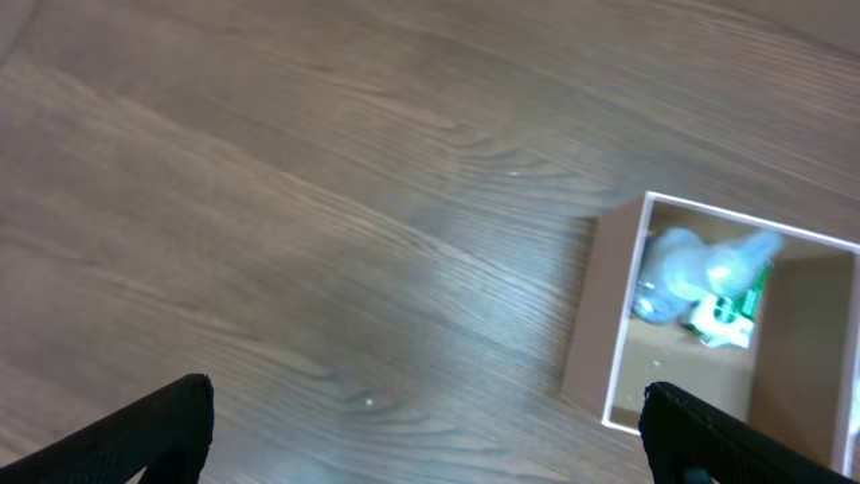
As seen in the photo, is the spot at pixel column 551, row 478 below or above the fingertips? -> Below.
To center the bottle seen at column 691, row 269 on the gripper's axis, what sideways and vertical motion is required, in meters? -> Right by 0.179 m, then down by 0.075 m.
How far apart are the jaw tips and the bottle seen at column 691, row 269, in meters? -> Roughly 0.271 m.
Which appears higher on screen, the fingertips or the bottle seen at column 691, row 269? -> The bottle seen at column 691, row 269.
